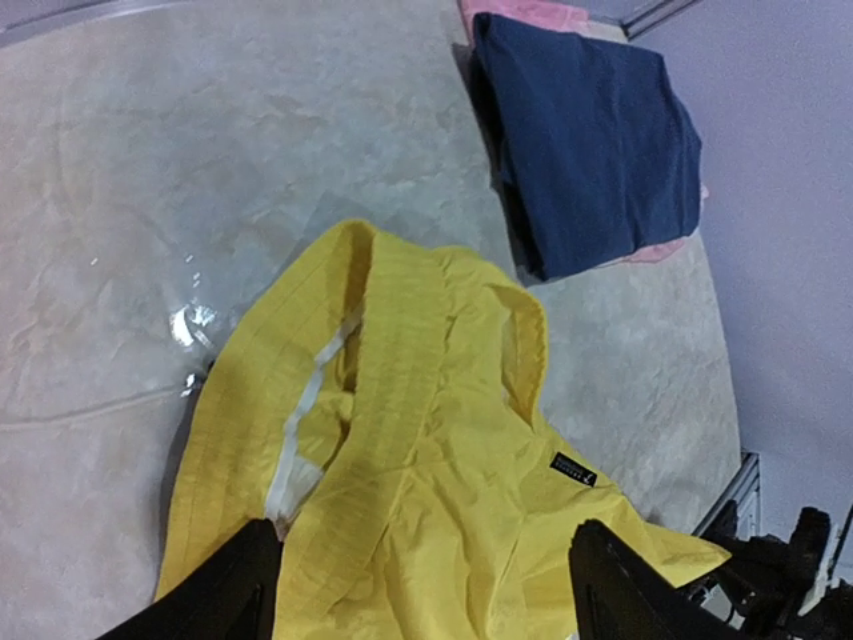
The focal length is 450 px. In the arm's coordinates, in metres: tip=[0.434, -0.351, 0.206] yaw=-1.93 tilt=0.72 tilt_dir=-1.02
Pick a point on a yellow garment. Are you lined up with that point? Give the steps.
Yellow garment: at (433, 530)
Going straight down, the gripper lands at: (278, 432)
Gap right in the image ≈ 0.070 m
Gap up in the image ≈ -0.047 m
Image right, in the arm's axes = (cos(yaw), sin(yaw)) = (cos(-1.93), sin(-1.93)) = (-0.352, -0.936)
Image up, in the arm's axes = (-sin(yaw), cos(yaw)) = (0.936, -0.352)
Move = gap right × image right + gap up × image up = 0.070 × (-0.352, -0.936) + (-0.047) × (0.936, -0.352) = (-0.069, -0.049) m
New position = tip + move = (0.434, -0.351) + (-0.069, -0.049) = (0.365, -0.400) m
Length of the move = √((-0.069)² + (-0.049)²) = 0.085 m
Lined up (within 0.02 m)? 0.085 ≥ 0.02, so no
